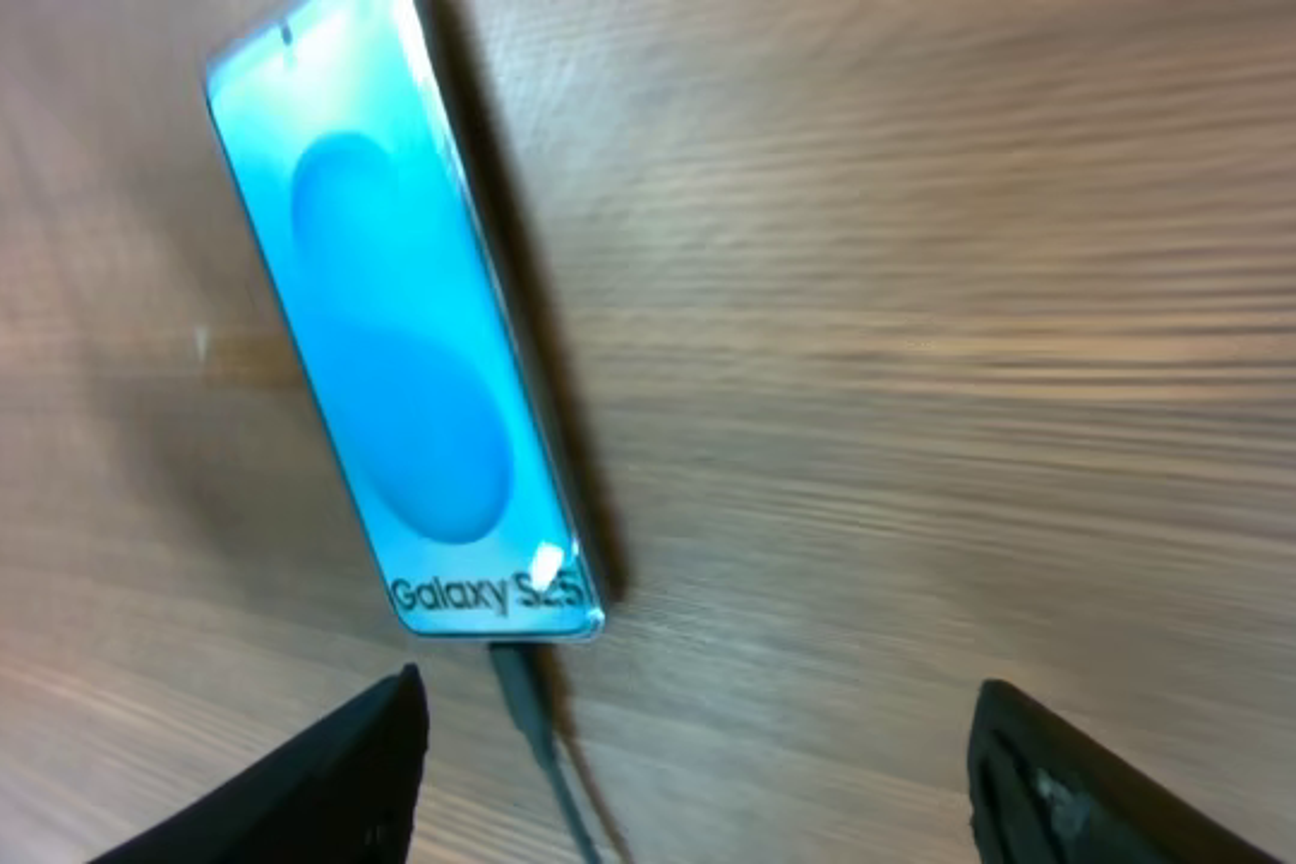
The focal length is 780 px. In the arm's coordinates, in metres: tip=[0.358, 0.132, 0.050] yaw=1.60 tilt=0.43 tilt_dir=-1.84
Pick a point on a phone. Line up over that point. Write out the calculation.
Phone: pixel (334, 118)
Spot straight below the gripper: (833, 521)
Error right in the picture ≈ -0.111 m
Error up in the picture ≈ 0.075 m
Picture right, in the arm's axes = (cos(yaw), sin(yaw)) = (cos(1.60), sin(1.60)) = (-0.029, 1.000)
Picture up, in the arm's axes = (-sin(yaw), cos(yaw)) = (-1.000, -0.029)
Move = error right × picture right + error up × picture up = -0.111 × (-0.029, 1.000) + 0.075 × (-1.000, -0.029) = (-0.072, -0.113) m
Goal = tip + move = (0.358, 0.132) + (-0.072, -0.113) = (0.286, 0.019) m
Length of the move = √((-0.072)² + (-0.113)²) = 0.134 m
Already lined up (within 0.02 m)? 0.134 ≥ 0.02, so no
